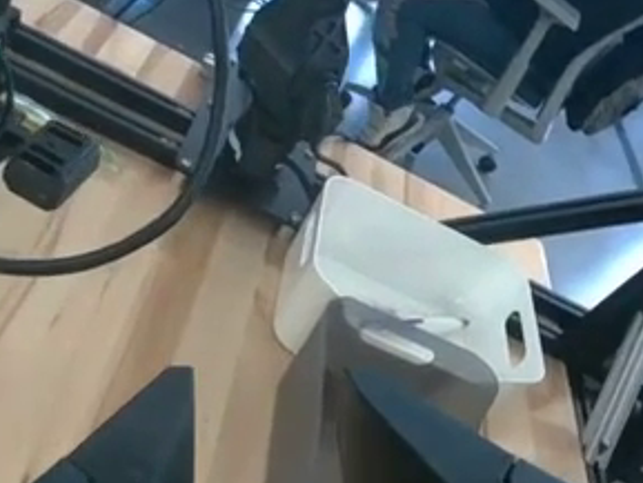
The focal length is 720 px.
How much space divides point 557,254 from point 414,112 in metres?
0.77

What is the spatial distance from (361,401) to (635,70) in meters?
2.30

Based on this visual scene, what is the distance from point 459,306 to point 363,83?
6.672 ft

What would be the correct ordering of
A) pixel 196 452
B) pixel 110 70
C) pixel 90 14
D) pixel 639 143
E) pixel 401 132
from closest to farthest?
pixel 196 452
pixel 110 70
pixel 90 14
pixel 401 132
pixel 639 143

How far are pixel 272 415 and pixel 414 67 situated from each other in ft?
6.47

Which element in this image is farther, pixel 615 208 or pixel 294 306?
pixel 615 208

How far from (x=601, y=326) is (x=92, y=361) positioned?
1.551 ft

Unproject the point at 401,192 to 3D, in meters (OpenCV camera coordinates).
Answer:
(0.082, -0.052, 0.806)

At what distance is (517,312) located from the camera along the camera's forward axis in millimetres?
634

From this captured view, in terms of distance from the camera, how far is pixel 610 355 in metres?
0.70

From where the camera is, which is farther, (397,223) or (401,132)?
(401,132)

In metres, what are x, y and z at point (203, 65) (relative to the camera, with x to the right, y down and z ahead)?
(-0.131, -0.192, 0.783)

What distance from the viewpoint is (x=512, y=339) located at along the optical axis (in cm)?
64.0

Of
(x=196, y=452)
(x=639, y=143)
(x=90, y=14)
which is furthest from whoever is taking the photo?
(x=639, y=143)

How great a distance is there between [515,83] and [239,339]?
71.17 inches

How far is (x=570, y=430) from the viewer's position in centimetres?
66.8

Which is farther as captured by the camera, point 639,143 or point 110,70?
point 639,143

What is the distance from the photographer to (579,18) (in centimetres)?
199.9

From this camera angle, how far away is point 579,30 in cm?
203.5

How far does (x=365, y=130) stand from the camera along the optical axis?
2.53 meters

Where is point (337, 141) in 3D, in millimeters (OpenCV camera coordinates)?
(13, -111, 819)

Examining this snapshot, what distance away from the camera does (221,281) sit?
1.874ft

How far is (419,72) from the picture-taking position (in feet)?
7.75
